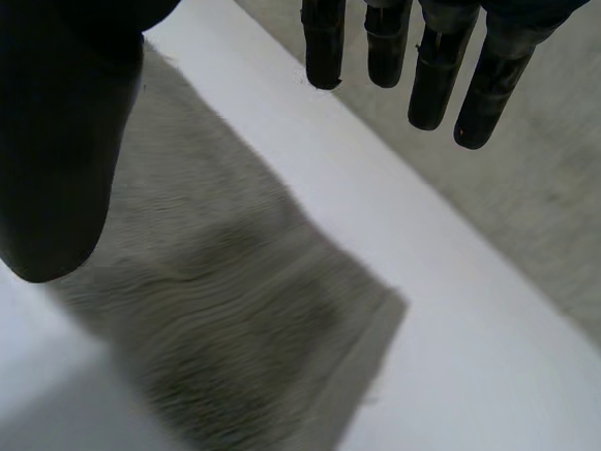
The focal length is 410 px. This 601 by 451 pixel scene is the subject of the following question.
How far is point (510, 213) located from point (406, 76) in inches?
9.67

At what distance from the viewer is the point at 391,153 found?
0.615 metres

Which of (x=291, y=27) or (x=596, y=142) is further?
(x=291, y=27)

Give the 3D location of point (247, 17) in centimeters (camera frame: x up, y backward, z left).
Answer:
(34.1, -66.8, 8.6)

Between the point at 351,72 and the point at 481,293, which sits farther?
the point at 351,72

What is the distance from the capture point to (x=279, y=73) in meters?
0.583

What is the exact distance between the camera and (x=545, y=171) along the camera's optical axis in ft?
1.744

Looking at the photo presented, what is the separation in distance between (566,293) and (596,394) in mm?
134

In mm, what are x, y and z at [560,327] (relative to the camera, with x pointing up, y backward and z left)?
(-137, -536, -349)

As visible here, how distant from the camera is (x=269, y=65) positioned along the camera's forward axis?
57.9 centimetres

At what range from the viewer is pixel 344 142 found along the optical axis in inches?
21.90

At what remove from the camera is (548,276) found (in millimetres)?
563

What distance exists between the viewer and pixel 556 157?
1.711ft

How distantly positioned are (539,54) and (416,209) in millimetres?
243

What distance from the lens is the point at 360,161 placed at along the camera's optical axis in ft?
1.782

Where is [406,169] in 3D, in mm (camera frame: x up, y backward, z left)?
(84, -606, -157)

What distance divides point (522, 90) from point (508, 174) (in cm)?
11.0

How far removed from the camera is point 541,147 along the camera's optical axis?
20.72 inches

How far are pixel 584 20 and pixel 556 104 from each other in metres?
0.096

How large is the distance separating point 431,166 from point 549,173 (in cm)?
15.4
